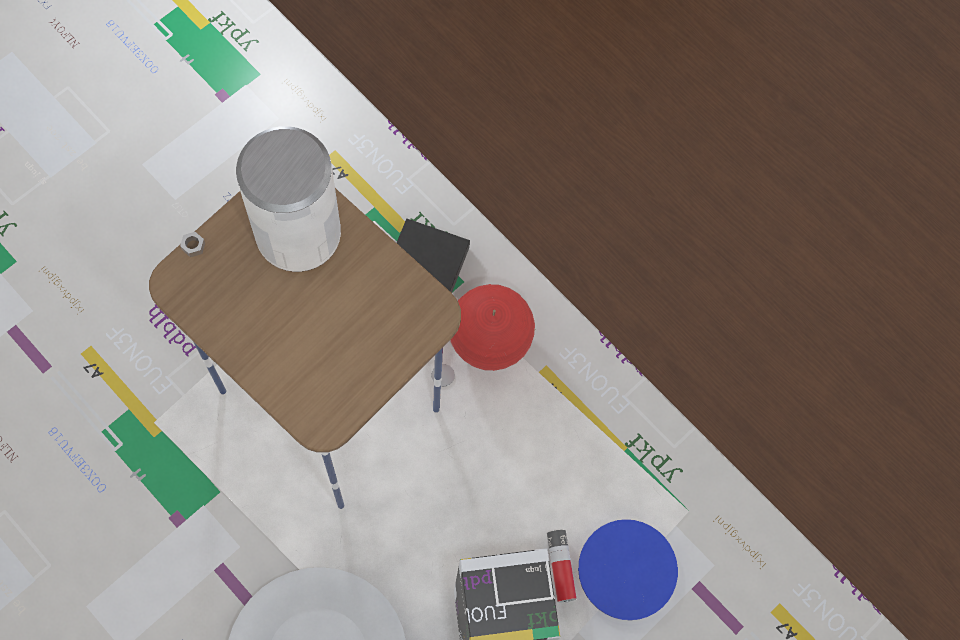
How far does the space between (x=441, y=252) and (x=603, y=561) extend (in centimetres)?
34.2

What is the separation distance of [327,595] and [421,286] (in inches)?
14.09

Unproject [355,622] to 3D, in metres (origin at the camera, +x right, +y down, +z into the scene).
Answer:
(-0.115, 0.279, 1.221)

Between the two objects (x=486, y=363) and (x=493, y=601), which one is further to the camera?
(x=486, y=363)

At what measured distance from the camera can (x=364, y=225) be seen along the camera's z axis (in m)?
1.036

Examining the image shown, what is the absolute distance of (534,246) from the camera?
7.101 feet

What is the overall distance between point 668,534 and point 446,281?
0.327 meters

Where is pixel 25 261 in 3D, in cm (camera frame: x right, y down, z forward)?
(-45.5, -5.9, 132.7)

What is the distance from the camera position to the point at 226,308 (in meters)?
1.010

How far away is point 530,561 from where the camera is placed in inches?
41.36

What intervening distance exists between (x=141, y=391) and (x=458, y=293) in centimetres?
32.6

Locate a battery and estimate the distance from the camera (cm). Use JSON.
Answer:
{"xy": [561, 566], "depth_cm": 123.3}

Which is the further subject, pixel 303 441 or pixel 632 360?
pixel 632 360

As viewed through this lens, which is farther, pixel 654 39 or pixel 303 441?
pixel 654 39

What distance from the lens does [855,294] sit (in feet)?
7.091

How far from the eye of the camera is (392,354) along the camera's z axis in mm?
1003

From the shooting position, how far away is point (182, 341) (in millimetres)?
1307

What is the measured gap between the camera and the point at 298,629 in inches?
47.94

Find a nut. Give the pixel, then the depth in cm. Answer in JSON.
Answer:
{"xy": [191, 238], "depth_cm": 102.2}
